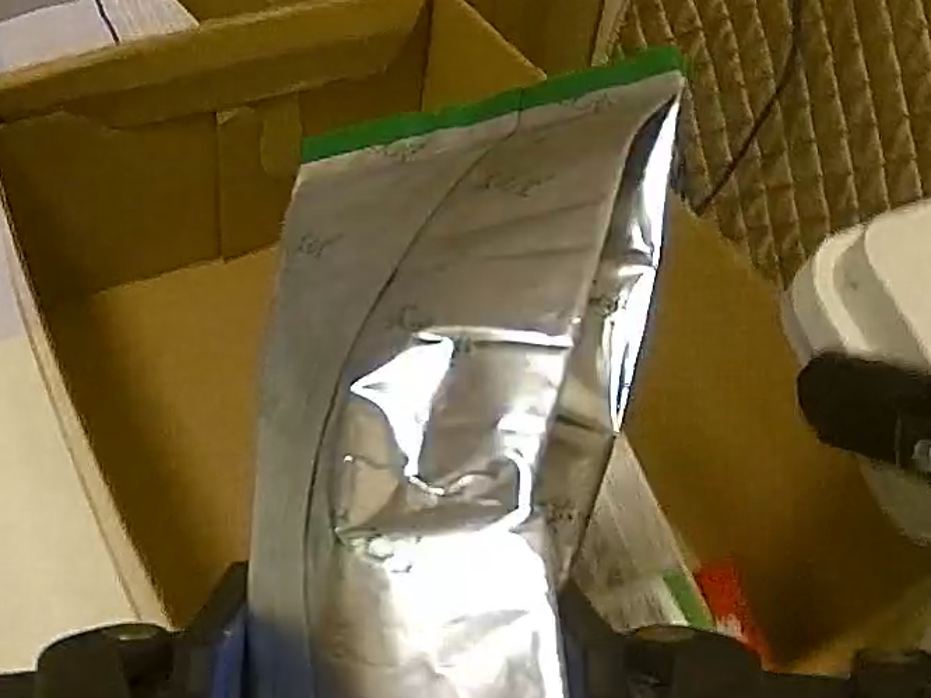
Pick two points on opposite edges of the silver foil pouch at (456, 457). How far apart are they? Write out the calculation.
Physical size ~ 4.3 cm
Edges: (259, 431), (601, 477)
Size in the image = sqrt((601 - 259)**2 + (477 - 431)**2) = 345 px
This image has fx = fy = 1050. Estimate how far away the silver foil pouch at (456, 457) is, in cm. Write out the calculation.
Depth = focal length * physical size / size in the image = 1050 * 4.3 / 345 = 13.1 cm
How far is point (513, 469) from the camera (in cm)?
11.6
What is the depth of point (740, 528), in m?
0.374
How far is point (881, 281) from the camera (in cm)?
17.6
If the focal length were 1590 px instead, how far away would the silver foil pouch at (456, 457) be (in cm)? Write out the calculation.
Depth = focal length * physical size / size in the image = 1590 * 4.3 / 345 = 19.8 cm
